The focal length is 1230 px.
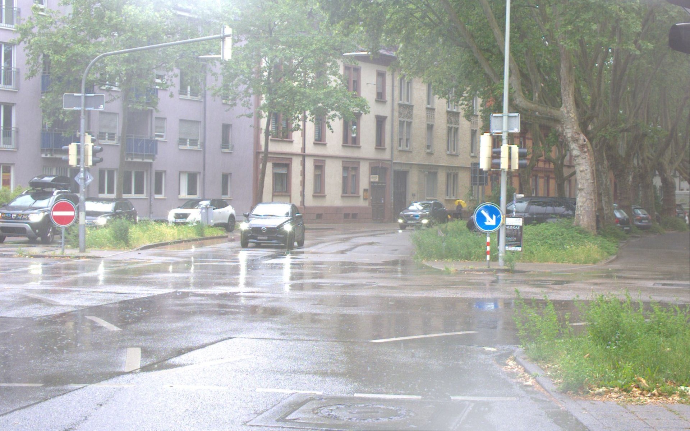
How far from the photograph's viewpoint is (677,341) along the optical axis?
1157 centimetres

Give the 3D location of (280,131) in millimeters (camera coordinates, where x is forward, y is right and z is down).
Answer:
(67339, -3388, -4301)

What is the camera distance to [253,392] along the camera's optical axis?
9146 millimetres

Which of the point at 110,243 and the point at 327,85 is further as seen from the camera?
the point at 327,85

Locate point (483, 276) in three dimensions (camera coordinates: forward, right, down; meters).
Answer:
(27.60, 3.15, 1.44)

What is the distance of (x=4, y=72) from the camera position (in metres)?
55.8

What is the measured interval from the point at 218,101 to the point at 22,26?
1484 cm

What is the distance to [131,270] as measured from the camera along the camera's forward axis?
35348mm

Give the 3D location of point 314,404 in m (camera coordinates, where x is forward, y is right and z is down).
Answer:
(8.66, -0.20, 1.35)

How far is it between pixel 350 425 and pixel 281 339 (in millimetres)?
4462

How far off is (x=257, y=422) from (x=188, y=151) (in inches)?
2345

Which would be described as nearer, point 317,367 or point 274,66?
point 317,367

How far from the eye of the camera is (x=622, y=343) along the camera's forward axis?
10943mm

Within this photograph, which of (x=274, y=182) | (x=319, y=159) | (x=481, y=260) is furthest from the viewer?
(x=319, y=159)

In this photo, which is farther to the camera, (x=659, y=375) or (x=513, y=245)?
(x=513, y=245)

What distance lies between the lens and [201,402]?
347 inches

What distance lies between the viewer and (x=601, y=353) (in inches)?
421

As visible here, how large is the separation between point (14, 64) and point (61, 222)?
93.6 feet

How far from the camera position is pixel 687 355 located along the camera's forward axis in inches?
421

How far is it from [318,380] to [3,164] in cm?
4856

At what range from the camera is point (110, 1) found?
53.7m

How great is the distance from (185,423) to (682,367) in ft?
13.5

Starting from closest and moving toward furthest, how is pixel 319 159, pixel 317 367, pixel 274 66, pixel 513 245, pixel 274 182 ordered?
pixel 317 367, pixel 513 245, pixel 274 66, pixel 274 182, pixel 319 159
